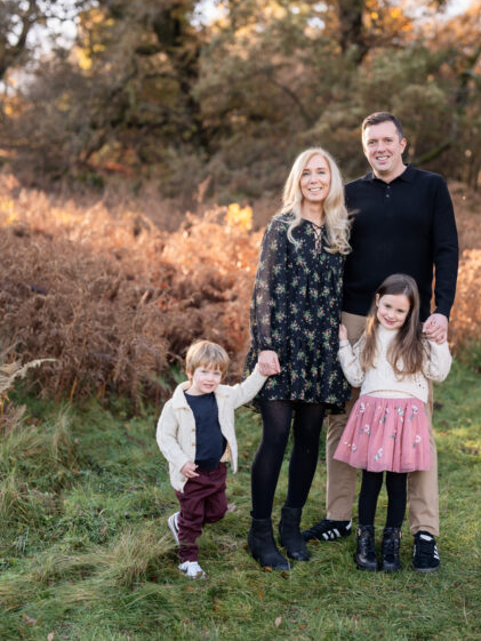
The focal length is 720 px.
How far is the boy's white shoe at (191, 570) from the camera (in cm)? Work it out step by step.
Edge pixels: (179, 570), (203, 570)
True span across the line of sight ≈ 11.4 cm
Apparent span = 203 − 179 = 24 px
Depth = focal length × true span / apparent span = 720 × 11.4 / 24 = 342.0 cm
